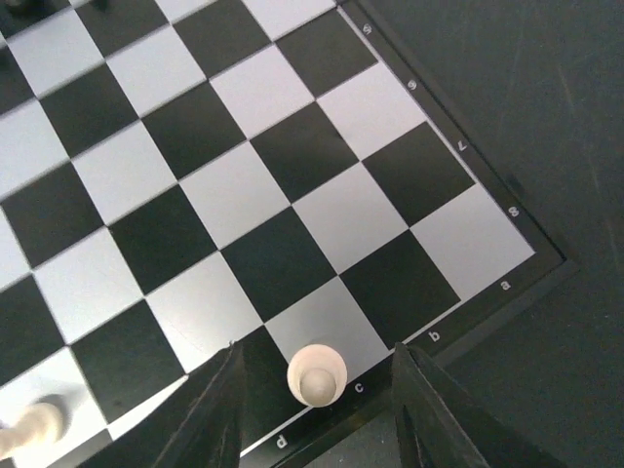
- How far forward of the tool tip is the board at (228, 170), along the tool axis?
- 7.2 cm.
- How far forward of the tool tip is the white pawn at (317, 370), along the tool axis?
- 2.3 cm.
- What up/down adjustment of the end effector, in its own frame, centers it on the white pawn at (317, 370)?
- 2.4 cm down.
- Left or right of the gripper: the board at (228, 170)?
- Left.
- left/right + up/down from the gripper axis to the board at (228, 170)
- 3.5 cm left, 3.0 cm up.
